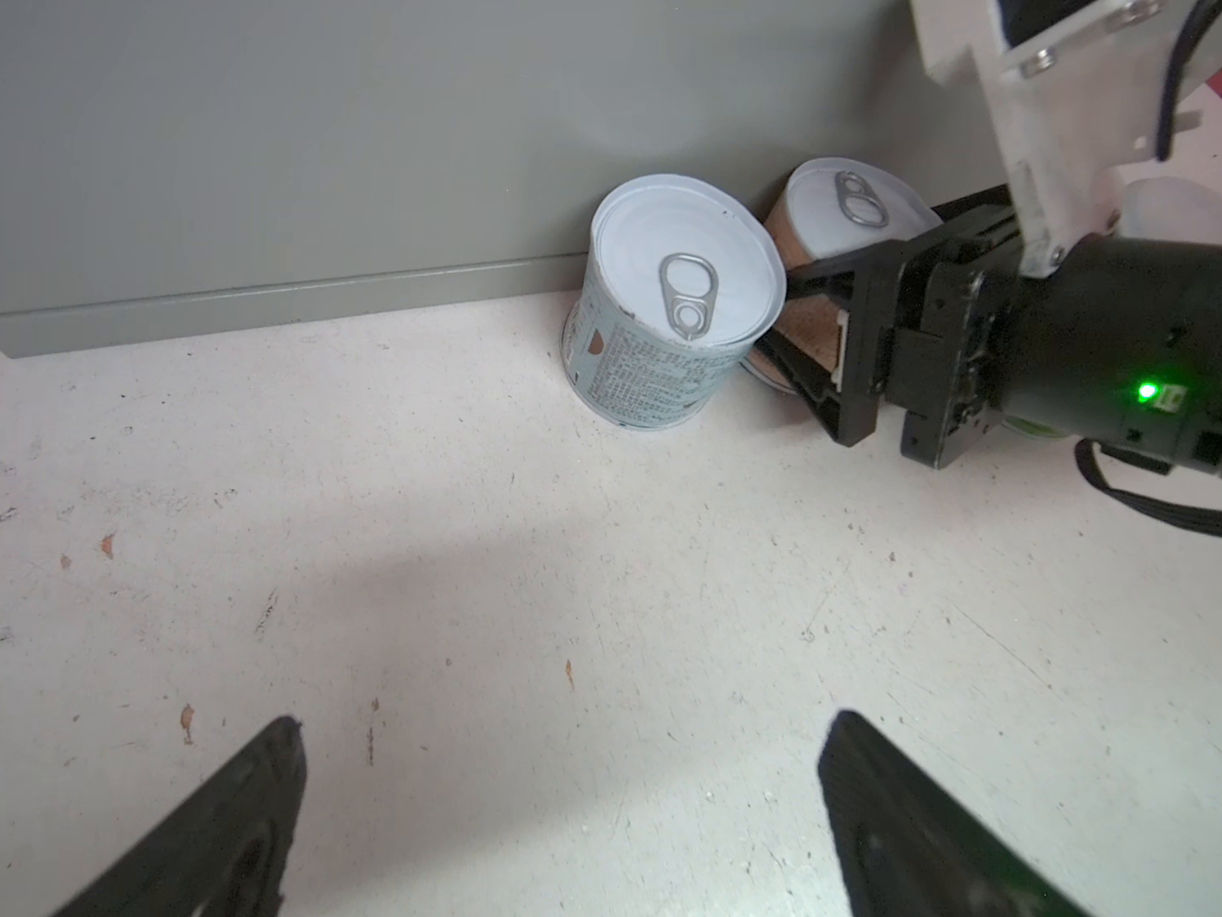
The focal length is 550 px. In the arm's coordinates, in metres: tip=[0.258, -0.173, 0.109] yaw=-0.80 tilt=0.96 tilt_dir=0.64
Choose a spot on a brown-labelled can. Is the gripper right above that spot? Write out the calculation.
Brown-labelled can: at (829, 229)
Going straight down, the gripper lands at: (497, 754)
Gap right in the picture ≈ 0.116 m
Gap up in the picture ≈ 0.169 m
Picture right, in the arm's axes = (cos(yaw), sin(yaw)) = (cos(-0.80), sin(-0.80)) = (0.697, -0.717)
Picture up, in the arm's axes = (-sin(yaw), cos(yaw)) = (0.717, 0.697)
Move = gap right × picture right + gap up × picture up = 0.116 × (0.697, -0.717) + 0.169 × (0.717, 0.697) = (0.202, 0.035) m
Target = tip + move = (0.258, -0.173) + (0.202, 0.035) = (0.460, -0.138) m
Length of the move = √(0.202² + 0.035²) = 0.205 m
Lined up (within 0.02 m)? 0.205 ≥ 0.02, so no
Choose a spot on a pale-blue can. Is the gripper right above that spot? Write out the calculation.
Pale-blue can: at (670, 322)
Going straight down, the gripper lands at: (497, 754)
Gap right in the picture ≈ 0.047 m
Gap up in the picture ≈ 0.122 m
Picture right, in the arm's axes = (cos(yaw), sin(yaw)) = (cos(-0.80), sin(-0.80)) = (0.697, -0.717)
Picture up, in the arm's axes = (-sin(yaw), cos(yaw)) = (0.717, 0.697)
Move = gap right × picture right + gap up × picture up = 0.047 × (0.697, -0.717) + 0.122 × (0.717, 0.697) = (0.120, 0.051) m
Target = tip + move = (0.258, -0.173) + (0.120, 0.051) = (0.378, -0.122) m
Length of the move = √(0.120² + 0.051²) = 0.130 m
Lined up (within 0.02 m)? 0.130 ≥ 0.02, so no
